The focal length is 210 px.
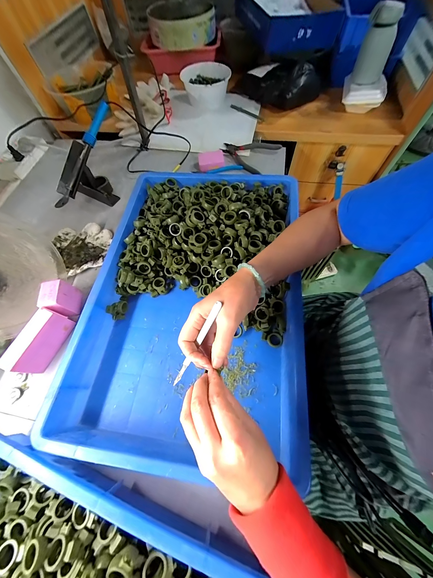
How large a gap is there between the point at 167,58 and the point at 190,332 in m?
1.132

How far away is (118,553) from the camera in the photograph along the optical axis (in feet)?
0.768

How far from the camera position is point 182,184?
51.8 centimetres

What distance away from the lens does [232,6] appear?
2.840 ft

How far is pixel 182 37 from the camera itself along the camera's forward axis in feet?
2.660

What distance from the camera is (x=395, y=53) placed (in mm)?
649

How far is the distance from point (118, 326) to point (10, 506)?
27.1 centimetres

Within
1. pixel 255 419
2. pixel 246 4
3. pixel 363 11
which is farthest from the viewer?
pixel 246 4

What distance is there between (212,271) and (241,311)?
0.186 metres

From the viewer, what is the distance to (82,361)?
14.19 inches

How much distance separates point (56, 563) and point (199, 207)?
52.9 cm

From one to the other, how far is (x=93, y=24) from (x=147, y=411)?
1545 millimetres

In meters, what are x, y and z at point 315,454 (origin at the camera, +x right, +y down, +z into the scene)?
(0.202, 0.338, 0.428)

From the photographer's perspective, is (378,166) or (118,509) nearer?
(118,509)

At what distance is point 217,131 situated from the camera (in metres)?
0.720

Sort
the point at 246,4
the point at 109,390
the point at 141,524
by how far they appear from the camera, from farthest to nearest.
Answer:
the point at 246,4 → the point at 109,390 → the point at 141,524

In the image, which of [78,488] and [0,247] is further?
[0,247]

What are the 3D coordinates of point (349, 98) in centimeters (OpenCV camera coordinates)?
(42.0, -59.9, 66.2)

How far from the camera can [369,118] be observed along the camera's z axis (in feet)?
2.222

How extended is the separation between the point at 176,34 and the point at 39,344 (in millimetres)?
1160

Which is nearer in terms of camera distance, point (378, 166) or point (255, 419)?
point (255, 419)

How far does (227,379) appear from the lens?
370 millimetres

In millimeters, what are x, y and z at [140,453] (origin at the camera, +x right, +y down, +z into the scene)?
(-101, 219, 280)
